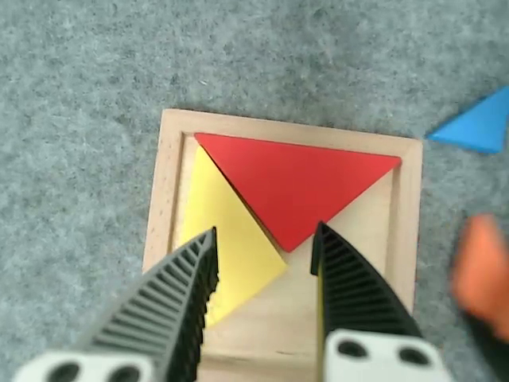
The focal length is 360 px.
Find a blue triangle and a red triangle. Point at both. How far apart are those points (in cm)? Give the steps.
Blue triangle: pixel (478, 130), depth ~ 17.4 cm
Red triangle: pixel (296, 186), depth ~ 16.4 cm
Offset across the image ~ 9.3 cm
Depth offset = 17.4 - 16.4 = 1.0 cm
Straight-line distance = sqrt(offset across the image**2 + depth offset**2) = sqrt(9.3**2 + 1.0**2) = 9.4 cm
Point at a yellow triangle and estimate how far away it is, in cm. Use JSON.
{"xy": [251, 263], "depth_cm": 16.0}
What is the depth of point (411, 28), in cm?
18.4
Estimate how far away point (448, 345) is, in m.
0.173
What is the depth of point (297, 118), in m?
0.176
